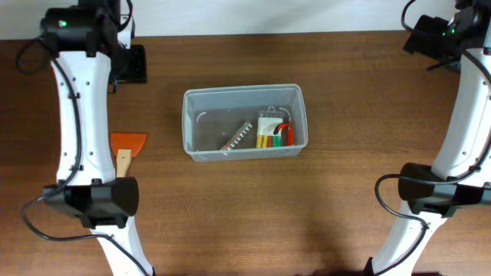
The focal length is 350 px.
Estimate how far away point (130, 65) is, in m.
0.63
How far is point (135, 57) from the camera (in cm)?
64.5
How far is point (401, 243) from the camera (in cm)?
60.9
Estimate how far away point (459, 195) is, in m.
0.53
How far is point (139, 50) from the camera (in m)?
0.65
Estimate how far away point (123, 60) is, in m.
0.59
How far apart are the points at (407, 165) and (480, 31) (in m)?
0.23
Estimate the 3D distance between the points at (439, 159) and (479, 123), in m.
0.07
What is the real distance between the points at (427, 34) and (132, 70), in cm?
53.1
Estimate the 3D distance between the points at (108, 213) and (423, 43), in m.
0.60
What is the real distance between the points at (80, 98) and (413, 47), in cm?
57.0
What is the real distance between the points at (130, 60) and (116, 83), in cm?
5.5
